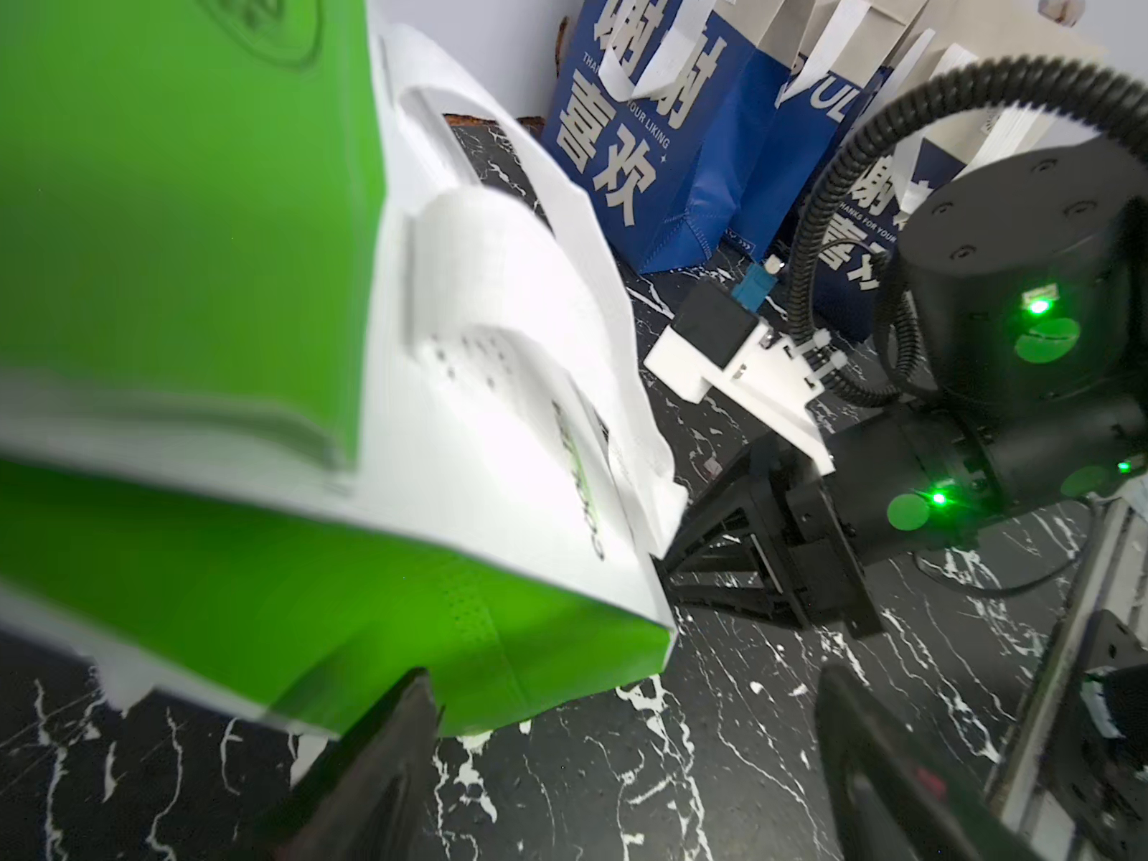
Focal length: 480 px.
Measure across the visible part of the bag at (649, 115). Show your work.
Actual span ~ 20.3 cm
Edge pixels: (557, 84), (757, 152)
Apparent span = sqrt((757 - 557)**2 + (152 - 84)**2) = 211 px
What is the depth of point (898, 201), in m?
0.45
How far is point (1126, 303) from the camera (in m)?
0.14
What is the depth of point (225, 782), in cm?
19.2
